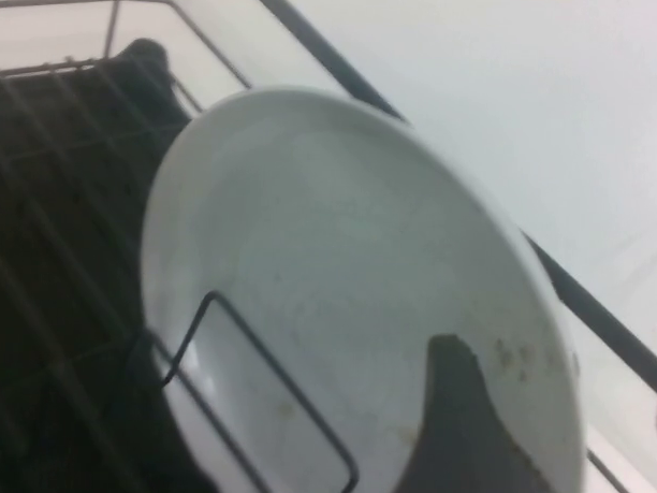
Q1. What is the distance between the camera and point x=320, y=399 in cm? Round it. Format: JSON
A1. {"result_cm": 24}

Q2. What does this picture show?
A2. A close-up of a pale, slightly marked plate resting tilted in a dark wire rack.

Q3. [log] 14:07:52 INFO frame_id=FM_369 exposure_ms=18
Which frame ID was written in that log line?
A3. The frame ID was FM_369.

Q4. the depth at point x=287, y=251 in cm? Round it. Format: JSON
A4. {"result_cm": 23}

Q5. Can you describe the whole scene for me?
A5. A pale round plate with a few brownish marks leans in a dark wire rack, with a bent wire crossing in front of it. A dark, blurry shape pokes up in front of the plate near the bottom. The area to the left is very dark, while a plain white surface fills the upper right.

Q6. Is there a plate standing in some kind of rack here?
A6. Yes, a pale plate.

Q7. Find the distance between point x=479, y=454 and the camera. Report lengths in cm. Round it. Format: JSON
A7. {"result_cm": 7}

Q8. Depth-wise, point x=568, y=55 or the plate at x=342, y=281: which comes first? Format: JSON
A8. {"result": "plate at x=342, y=281"}

